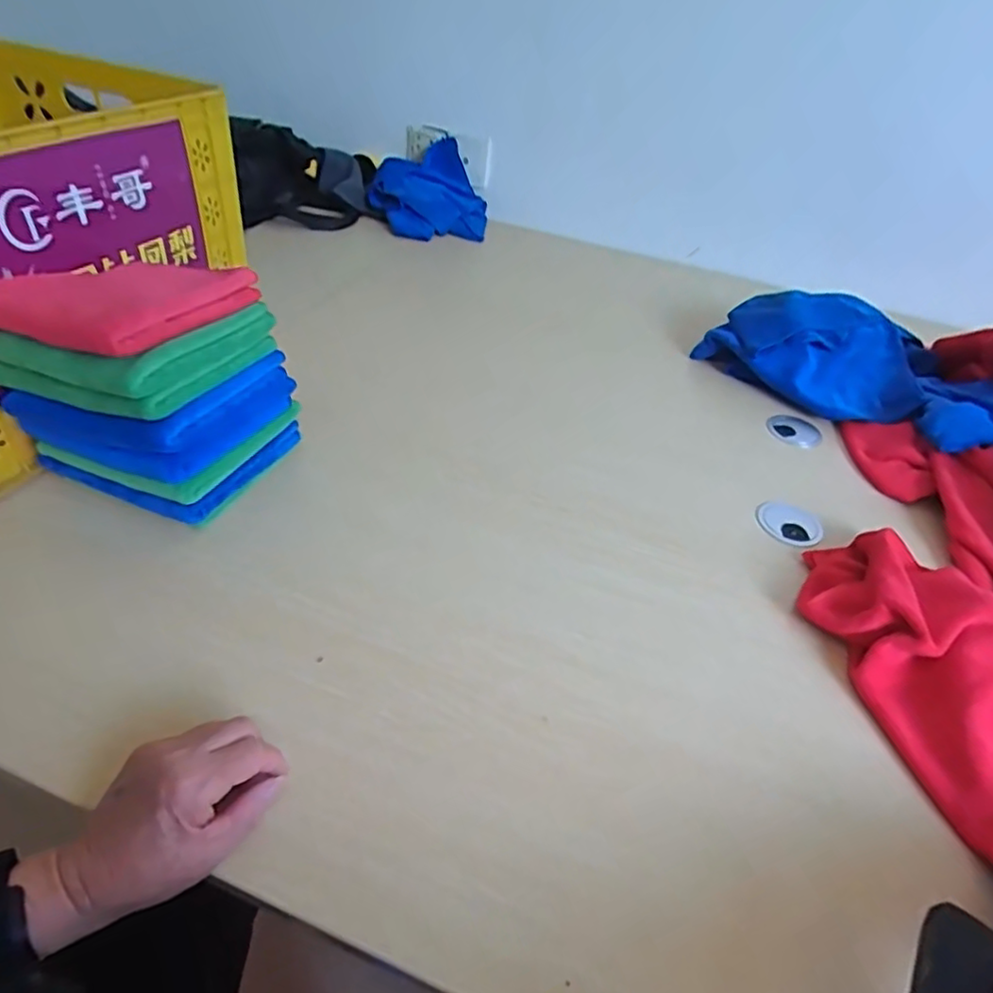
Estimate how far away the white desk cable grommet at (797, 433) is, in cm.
81.4
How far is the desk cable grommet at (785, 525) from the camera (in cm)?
67.5
